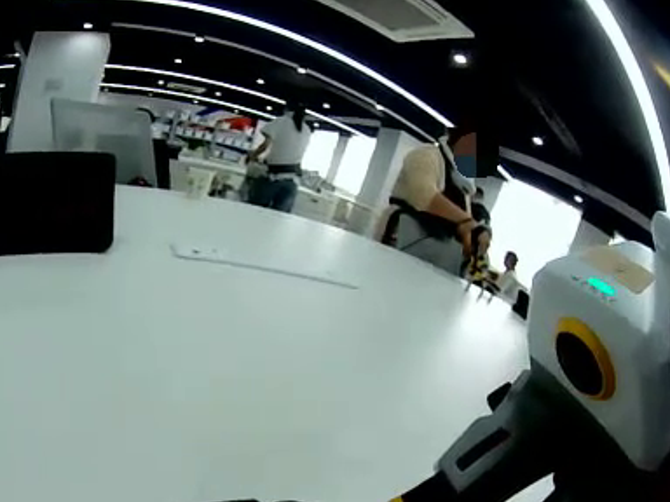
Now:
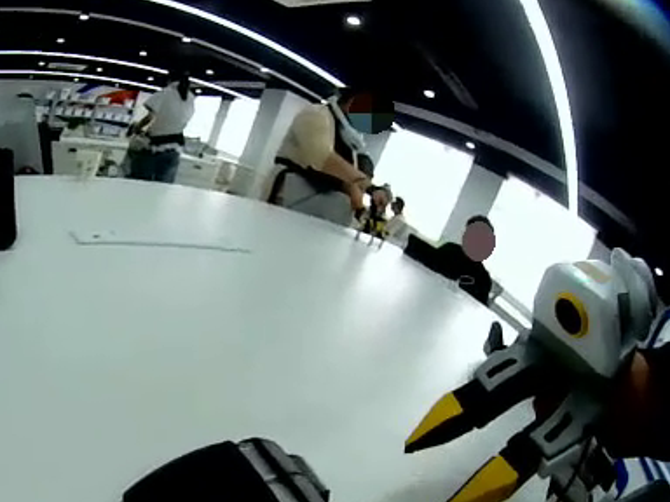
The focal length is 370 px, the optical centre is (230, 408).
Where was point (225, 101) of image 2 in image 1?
[343, 138]
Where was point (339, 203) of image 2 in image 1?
[453, 251]
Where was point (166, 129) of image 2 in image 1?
[283, 159]
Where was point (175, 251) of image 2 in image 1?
[277, 278]
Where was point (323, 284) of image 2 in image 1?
[427, 332]
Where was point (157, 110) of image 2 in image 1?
[274, 138]
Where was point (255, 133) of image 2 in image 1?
[372, 172]
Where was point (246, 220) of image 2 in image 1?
[355, 256]
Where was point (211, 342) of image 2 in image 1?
[298, 376]
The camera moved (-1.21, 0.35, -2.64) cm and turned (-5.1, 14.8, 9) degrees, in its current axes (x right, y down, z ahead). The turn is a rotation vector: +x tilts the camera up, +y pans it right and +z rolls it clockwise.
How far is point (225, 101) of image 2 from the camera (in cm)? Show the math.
Match in image 1: (343, 138)
Lens distortion: too large to triangulate
Depth by eye ≈ 464.9 cm
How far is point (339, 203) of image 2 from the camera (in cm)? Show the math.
Match in image 1: (453, 251)
Lens distortion: too large to triangulate
Depth by eye ≈ 134.2 cm
